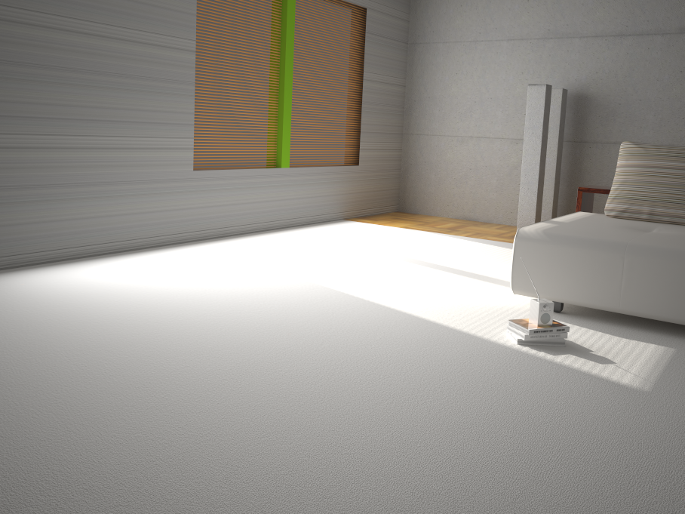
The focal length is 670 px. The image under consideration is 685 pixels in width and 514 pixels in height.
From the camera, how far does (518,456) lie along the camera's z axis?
2.38 meters

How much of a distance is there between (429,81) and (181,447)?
24.2 feet

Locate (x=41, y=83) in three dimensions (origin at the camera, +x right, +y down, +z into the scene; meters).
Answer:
(-2.18, -1.25, 4.73)

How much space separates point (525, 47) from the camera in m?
8.05

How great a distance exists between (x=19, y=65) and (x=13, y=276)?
148cm

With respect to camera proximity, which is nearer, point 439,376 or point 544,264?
point 439,376

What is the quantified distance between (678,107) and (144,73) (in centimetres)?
561

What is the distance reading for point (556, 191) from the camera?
7820 millimetres

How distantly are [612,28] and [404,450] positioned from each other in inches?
263

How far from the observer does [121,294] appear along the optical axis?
4237mm

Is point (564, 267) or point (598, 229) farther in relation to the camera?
point (598, 229)

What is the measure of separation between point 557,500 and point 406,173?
7.36 meters

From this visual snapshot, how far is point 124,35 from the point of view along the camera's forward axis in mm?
5240

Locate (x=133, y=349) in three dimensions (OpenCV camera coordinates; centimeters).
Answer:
(-101, 45, 325)

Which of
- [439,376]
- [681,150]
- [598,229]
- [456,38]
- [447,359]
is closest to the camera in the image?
[439,376]

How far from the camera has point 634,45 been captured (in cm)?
737

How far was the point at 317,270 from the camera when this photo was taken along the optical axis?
523 centimetres

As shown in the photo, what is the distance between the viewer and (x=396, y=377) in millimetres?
3068

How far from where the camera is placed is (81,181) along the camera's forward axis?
514 centimetres

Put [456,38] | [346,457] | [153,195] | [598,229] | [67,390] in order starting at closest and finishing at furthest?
1. [346,457]
2. [67,390]
3. [598,229]
4. [153,195]
5. [456,38]

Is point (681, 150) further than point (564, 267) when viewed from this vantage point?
Yes

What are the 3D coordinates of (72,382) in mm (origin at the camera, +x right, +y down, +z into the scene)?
(-1127, 521, 2823)

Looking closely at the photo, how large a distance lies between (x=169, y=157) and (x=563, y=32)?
4922 mm
